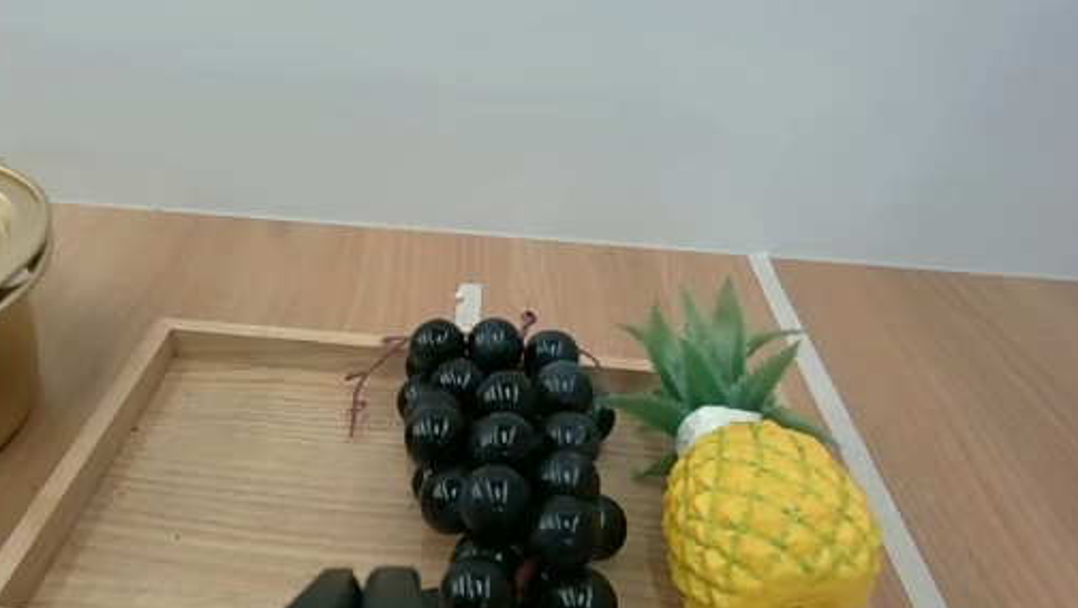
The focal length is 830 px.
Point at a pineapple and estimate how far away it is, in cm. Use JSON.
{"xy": [771, 529], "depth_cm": 21.8}
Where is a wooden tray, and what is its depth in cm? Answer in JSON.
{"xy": [214, 482], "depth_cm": 29.5}
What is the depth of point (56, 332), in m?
0.38
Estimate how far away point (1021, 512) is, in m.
0.32
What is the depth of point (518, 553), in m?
0.24
